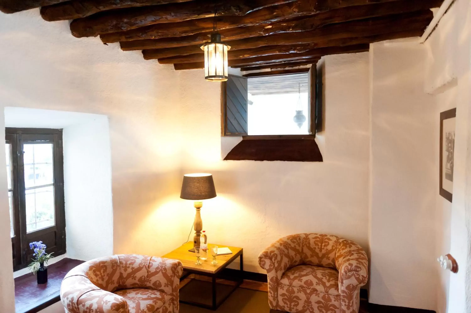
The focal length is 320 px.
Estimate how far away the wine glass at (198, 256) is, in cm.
324.4
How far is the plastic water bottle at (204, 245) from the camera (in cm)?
325.8
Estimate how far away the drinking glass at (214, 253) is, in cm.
317.4
